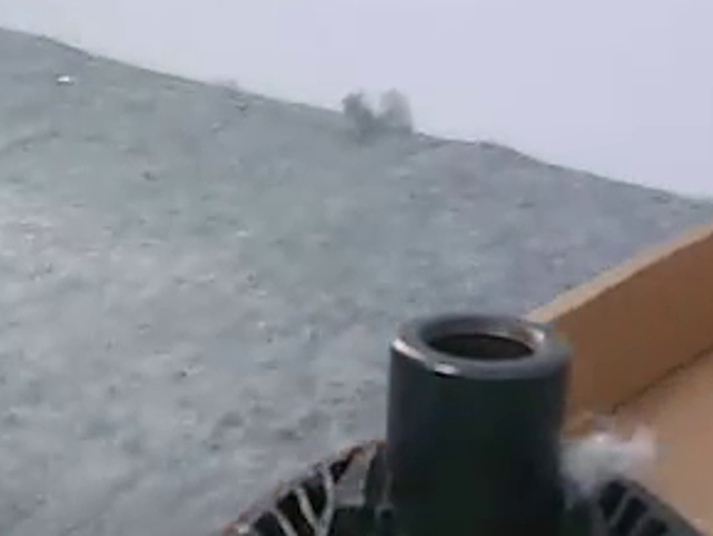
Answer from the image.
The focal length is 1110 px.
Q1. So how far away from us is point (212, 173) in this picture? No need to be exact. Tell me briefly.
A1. Roughly 19 inches.

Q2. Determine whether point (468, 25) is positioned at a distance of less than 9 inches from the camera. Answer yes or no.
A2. no

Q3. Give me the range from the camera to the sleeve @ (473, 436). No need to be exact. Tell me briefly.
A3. About 4 inches.

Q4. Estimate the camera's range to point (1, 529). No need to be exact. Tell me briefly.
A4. I'd estimate 10 inches.

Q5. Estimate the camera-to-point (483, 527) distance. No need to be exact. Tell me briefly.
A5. I'd estimate 4 inches.

